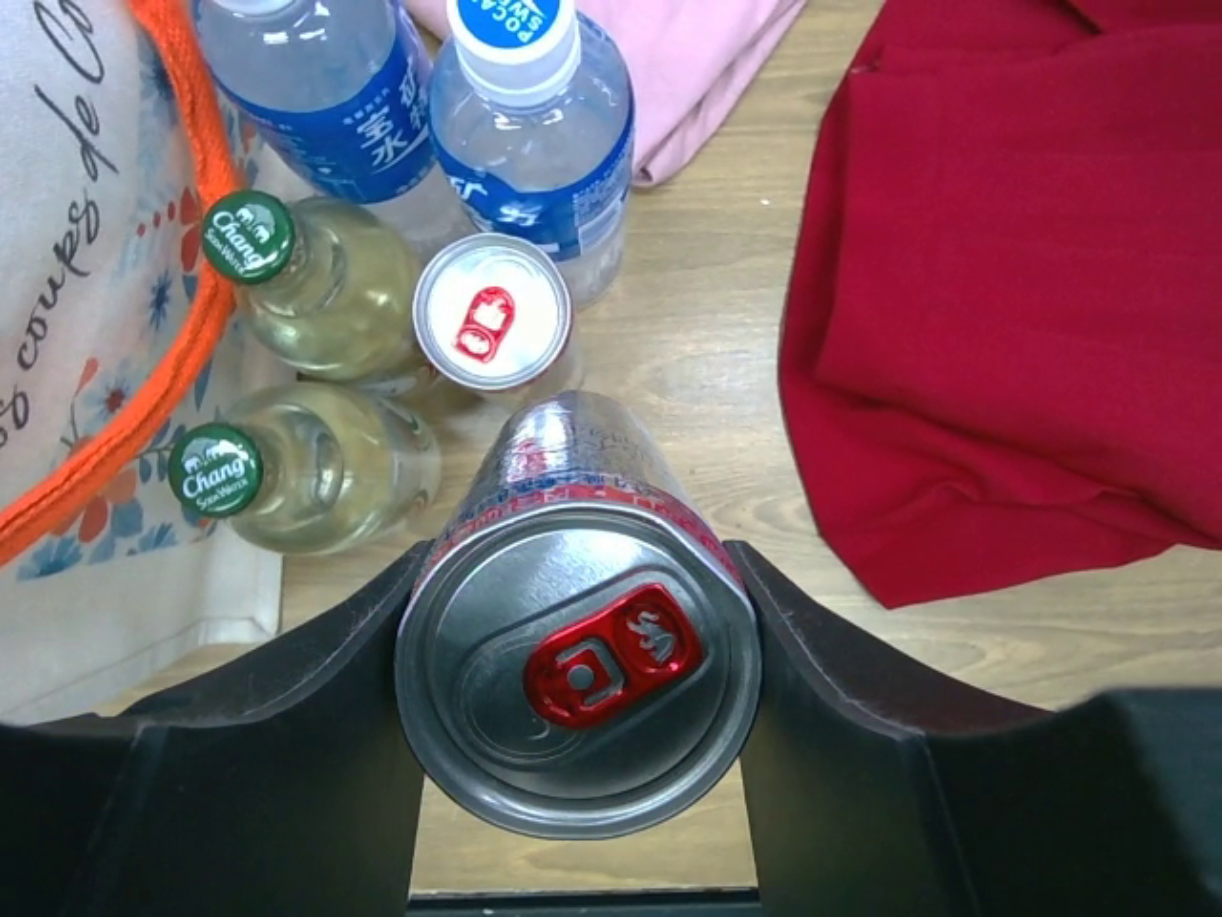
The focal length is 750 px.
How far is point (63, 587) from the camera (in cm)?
24.6
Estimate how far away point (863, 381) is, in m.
0.348
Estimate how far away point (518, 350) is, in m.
0.245
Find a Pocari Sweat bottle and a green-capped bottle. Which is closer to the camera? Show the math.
Pocari Sweat bottle: pixel (531, 86), depth ≈ 18.5 cm
Green-capped bottle: pixel (312, 467), depth ≈ 24.5 cm
Comparison: 18.5 < 24.5
Closer to the camera: Pocari Sweat bottle
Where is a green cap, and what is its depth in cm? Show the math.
Position in the image: (214, 457)
Opposite edges: (168, 470), (262, 470)
Size in the image = 262 - 168 = 94 px
Real size ≈ 2.6 cm
Depth = focal length · real size / size in the image = 750 · 2.6 / 94 = 20.7 cm
